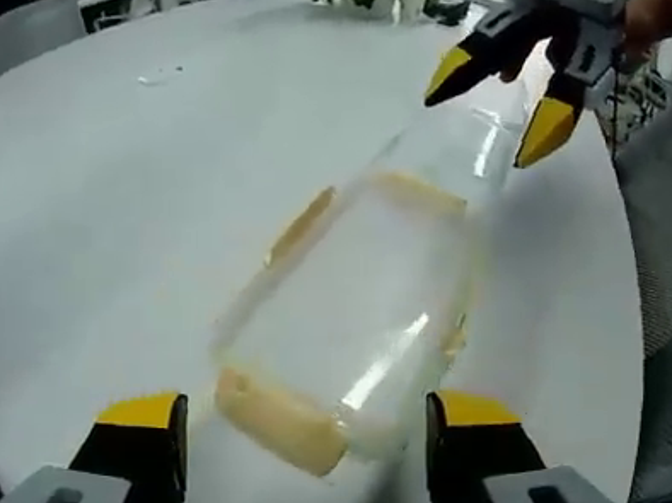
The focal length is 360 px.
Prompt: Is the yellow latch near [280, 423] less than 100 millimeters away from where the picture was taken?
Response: No

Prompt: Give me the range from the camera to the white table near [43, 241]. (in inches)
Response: 8.0 inches

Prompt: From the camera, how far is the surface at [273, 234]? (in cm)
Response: 22.8 centimeters

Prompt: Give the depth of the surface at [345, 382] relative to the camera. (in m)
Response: 0.165 meters

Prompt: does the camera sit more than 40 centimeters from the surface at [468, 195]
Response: No

